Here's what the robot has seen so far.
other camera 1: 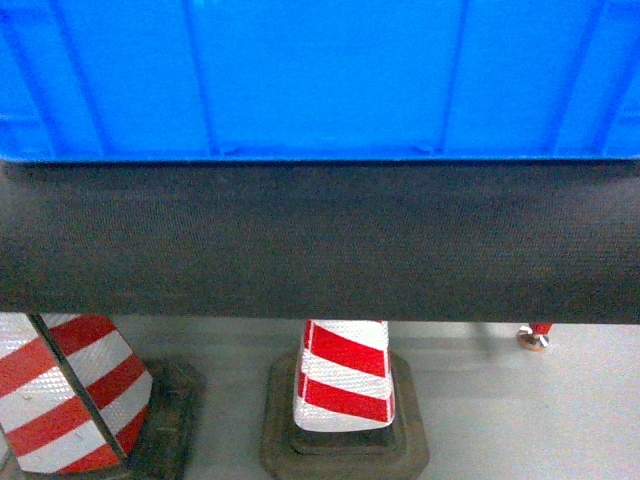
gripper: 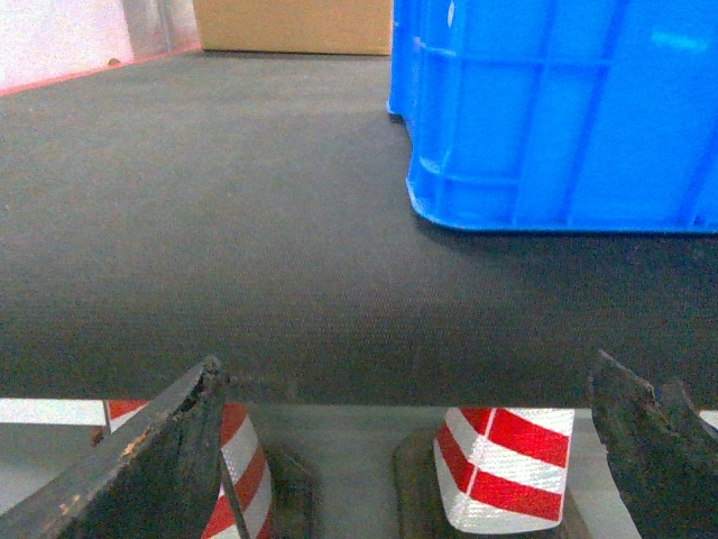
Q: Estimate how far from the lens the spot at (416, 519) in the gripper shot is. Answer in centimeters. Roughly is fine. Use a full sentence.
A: The depth at the spot at (416, 519) in the gripper shot is 99 cm.
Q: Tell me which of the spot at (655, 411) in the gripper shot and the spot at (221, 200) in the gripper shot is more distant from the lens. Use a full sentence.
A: Of the spot at (655, 411) in the gripper shot and the spot at (221, 200) in the gripper shot, the camera is farther from the spot at (221, 200) in the gripper shot.
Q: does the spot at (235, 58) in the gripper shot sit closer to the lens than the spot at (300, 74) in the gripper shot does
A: no
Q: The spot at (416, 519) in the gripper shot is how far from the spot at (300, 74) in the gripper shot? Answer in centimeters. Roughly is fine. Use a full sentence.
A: The distance separating the spot at (300, 74) in the gripper shot and the spot at (416, 519) in the gripper shot is roughly 93 cm.
